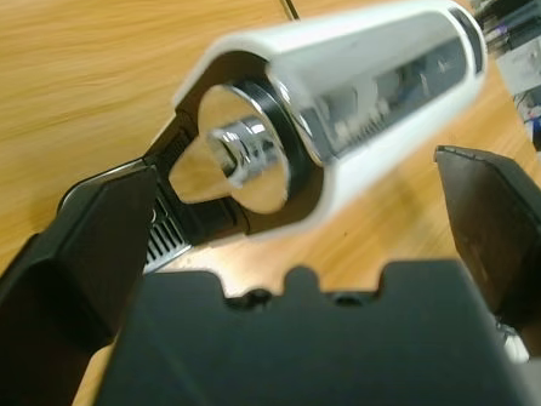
Prompt: From where the camera stands, is pixel (x=497, y=308) or pixel (x=533, y=50) closer?
Response: pixel (x=497, y=308)

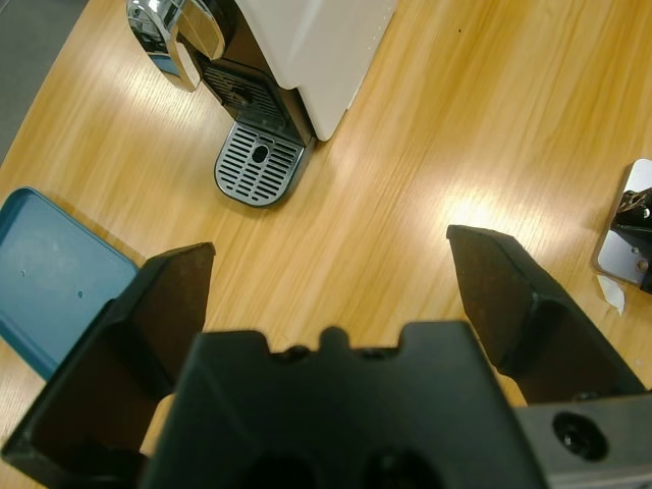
Prompt: From where the camera stands, is pixel (x=70, y=400) or pixel (x=526, y=265) closer?
Response: pixel (x=70, y=400)

